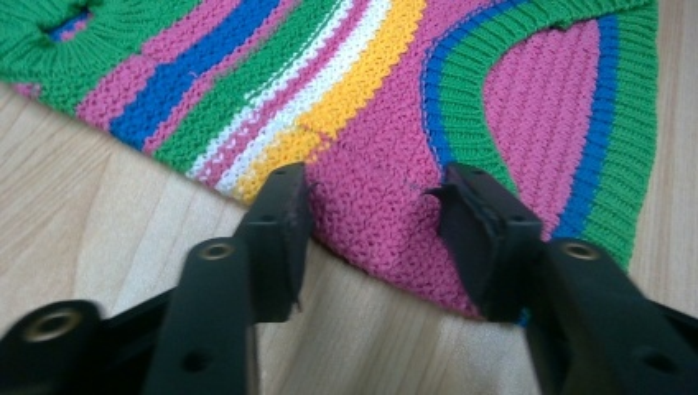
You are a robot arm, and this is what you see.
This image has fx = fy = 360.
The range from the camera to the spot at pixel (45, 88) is 121 millimeters.
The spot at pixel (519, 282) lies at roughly 75 millimeters from the camera.
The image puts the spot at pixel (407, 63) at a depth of 133 millimeters.
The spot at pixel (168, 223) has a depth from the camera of 110 millimeters.
